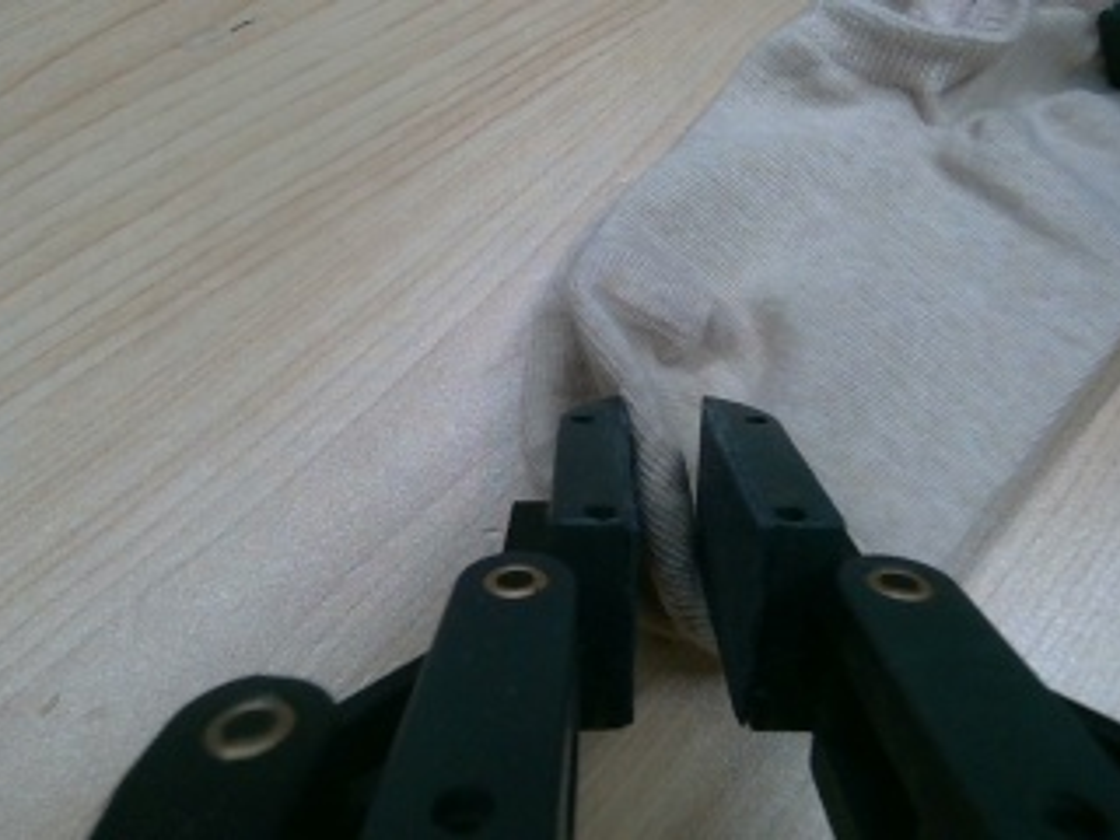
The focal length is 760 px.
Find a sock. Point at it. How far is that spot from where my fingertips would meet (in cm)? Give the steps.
Where the fingertips would meet: at (653, 470), depth ~ 11.4 cm
Sock: at (873, 267), depth ~ 13.6 cm
Ahead = object depth - fingertip depth = 13.6 - 11.4 = 2.2 cm
Right of the fingertips ~ 4.1 cm
Down from the fingertips ~ -3.5 cm
Distance = sqrt(ahead**2 + right**2 + down**2) = sqrt(2.2**2 + 4.1**2 + (-3.5)**2) = 5.8 cm
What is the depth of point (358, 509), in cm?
12.4
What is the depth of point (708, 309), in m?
0.12
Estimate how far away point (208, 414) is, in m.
0.13
